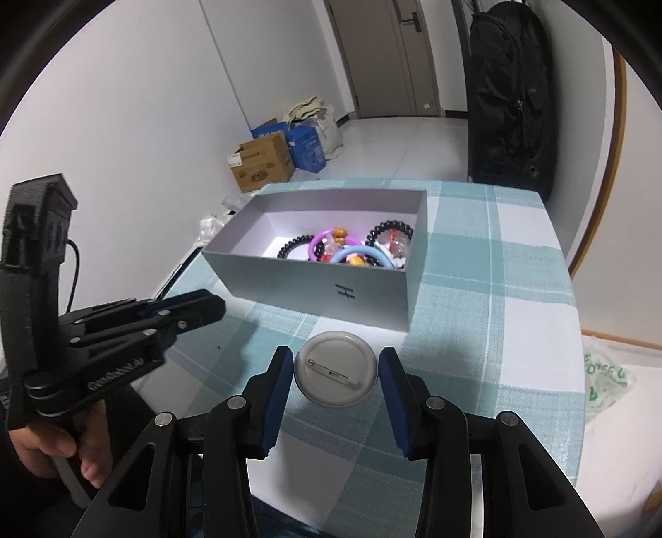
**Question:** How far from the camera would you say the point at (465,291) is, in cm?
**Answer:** I'd say 18.8 cm.

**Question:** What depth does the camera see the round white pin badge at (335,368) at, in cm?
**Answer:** 12.2 cm from the camera.

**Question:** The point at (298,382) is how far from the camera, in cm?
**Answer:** The point at (298,382) sits about 11.9 cm away.

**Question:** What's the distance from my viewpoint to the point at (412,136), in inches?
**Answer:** The point at (412,136) sits about 61.3 in away.

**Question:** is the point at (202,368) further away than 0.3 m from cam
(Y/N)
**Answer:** N.

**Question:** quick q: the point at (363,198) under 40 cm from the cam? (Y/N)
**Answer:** Y.

